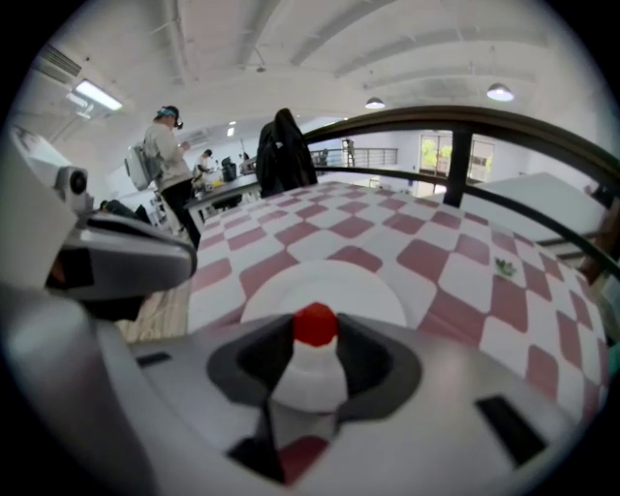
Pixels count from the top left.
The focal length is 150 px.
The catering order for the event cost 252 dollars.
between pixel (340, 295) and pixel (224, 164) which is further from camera Pixel (224, 164)
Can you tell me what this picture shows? A gripper holds a small red and white object over a table with a red and white checkered cover and a white plate, in a bright room with a railing and people in the background.
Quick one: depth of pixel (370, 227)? 26.1 centimeters
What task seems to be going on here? Picking up or placing a small object
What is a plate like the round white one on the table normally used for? A plate is normally used for serving and holding food.
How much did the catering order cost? The catering order cost 252 dollars.
